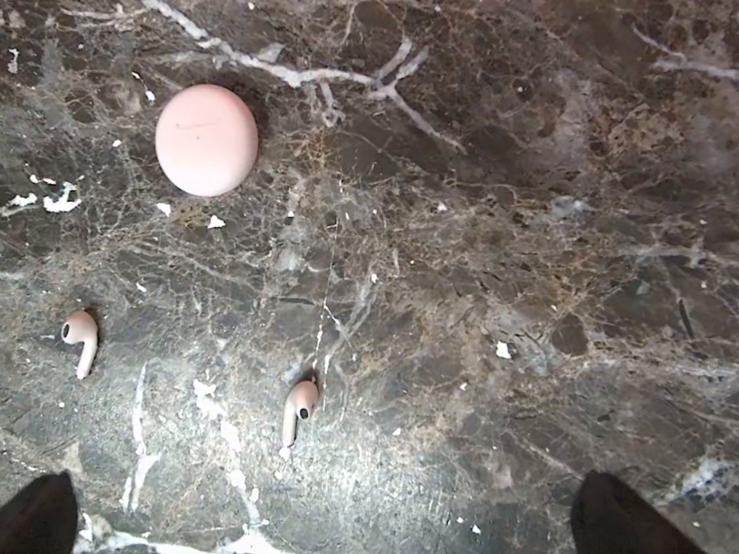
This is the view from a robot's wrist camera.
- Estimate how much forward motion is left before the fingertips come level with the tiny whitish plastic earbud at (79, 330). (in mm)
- Roughly 141 mm.
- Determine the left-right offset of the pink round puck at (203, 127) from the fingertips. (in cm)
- Roughly 5.1 cm left for the pink round puck at (203, 127).
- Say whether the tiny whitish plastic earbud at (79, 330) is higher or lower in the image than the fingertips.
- In the image, the tiny whitish plastic earbud at (79, 330) appears higher than the fingertips.
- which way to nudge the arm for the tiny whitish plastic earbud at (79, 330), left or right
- That's left.
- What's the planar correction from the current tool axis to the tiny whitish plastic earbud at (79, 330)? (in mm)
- Aligning the claw with the tiny whitish plastic earbud at (79, 330) in the gripper's frame takes 118 mm left and 75 mm down.
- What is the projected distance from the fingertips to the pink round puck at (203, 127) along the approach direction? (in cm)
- About 16.5 cm.
